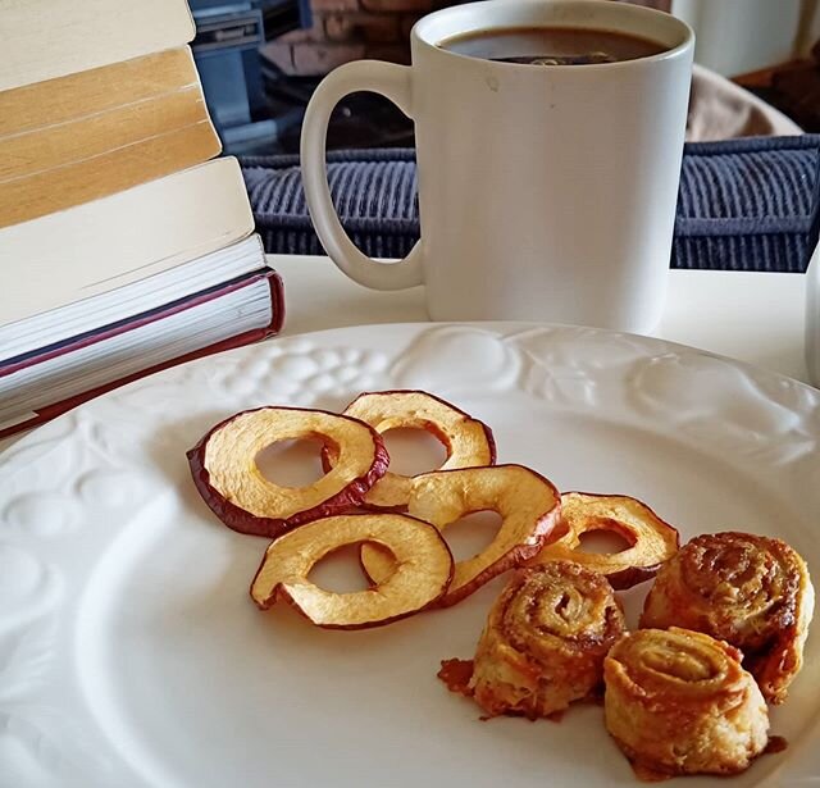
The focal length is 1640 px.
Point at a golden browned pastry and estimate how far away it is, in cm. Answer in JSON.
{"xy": [739, 601], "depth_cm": 39.9}
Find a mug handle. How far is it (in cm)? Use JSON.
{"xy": [318, 171], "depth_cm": 54.0}
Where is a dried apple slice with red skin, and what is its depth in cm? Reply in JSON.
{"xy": [359, 605], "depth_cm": 42.0}
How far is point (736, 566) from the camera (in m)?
0.405
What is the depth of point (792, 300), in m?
0.558
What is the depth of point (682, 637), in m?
0.389
